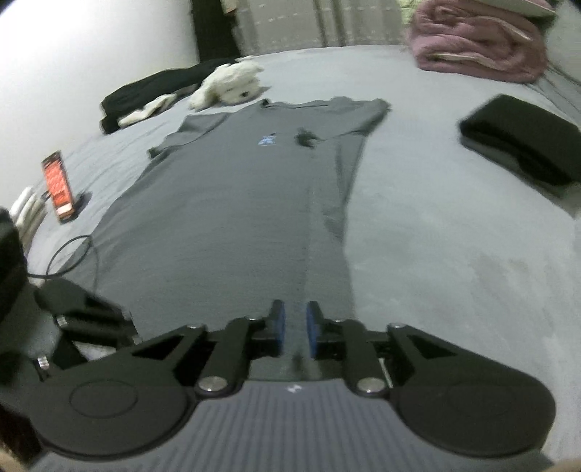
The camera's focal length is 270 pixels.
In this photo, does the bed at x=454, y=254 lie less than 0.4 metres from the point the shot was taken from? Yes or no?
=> Yes
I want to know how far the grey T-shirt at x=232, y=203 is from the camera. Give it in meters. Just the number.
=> 0.331
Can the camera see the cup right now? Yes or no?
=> No
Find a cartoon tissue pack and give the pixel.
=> No cartoon tissue pack in view
